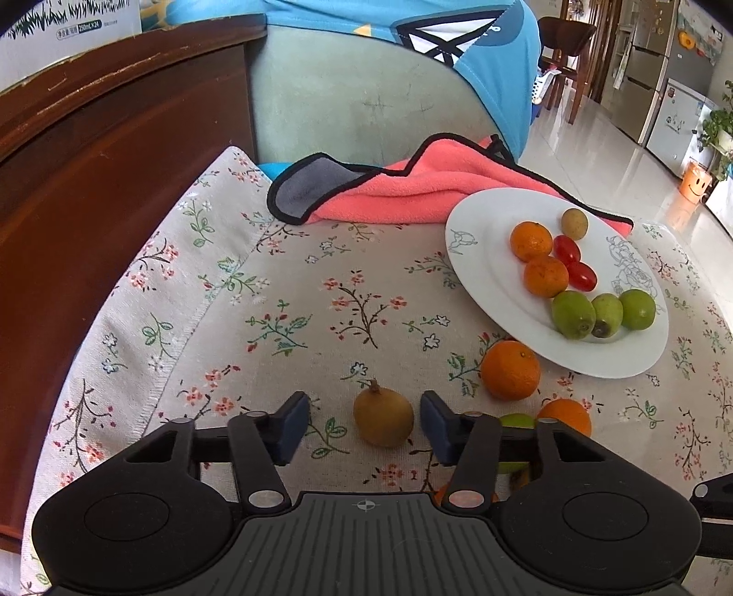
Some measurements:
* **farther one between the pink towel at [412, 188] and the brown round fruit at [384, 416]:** pink towel
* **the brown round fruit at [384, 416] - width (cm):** 3
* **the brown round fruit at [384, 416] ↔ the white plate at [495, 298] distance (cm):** 11
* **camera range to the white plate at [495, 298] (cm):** 21
